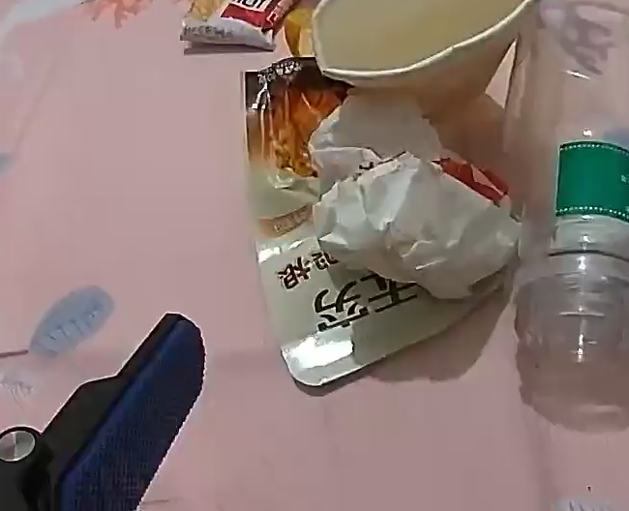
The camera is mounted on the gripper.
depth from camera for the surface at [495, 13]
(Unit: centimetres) 15.8
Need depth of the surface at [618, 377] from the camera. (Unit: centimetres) 17.1
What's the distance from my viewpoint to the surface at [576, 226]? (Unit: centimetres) 15.2
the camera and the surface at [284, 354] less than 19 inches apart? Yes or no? Yes
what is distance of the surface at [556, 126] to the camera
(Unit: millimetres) 171
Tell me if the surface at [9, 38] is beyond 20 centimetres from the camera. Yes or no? Yes
